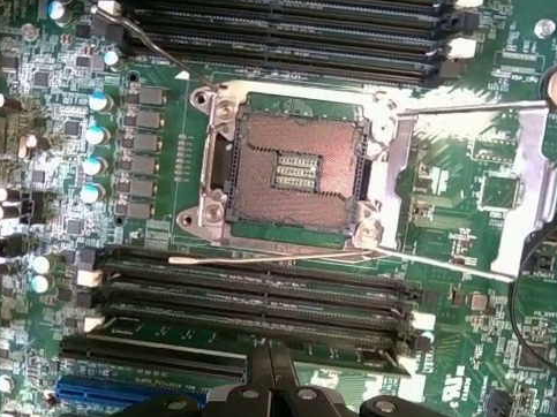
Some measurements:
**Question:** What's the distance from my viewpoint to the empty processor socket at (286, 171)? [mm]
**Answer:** 207 mm

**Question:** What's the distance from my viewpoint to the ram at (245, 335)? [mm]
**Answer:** 212 mm

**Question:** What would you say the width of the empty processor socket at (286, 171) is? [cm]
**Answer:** 6.5 cm

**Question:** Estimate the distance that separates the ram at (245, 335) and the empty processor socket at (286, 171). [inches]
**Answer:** 3.1 in

